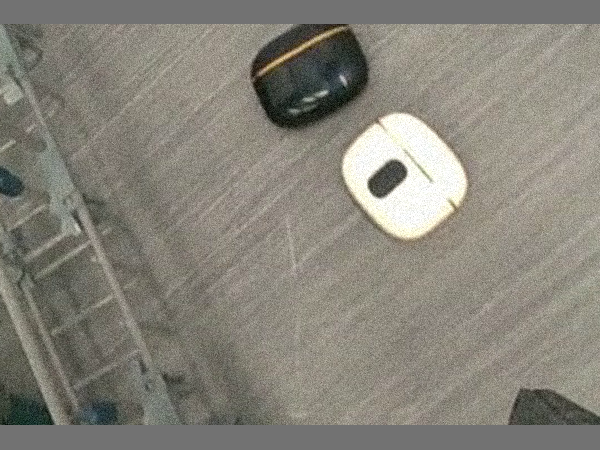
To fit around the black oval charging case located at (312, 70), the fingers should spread 0.053 m.
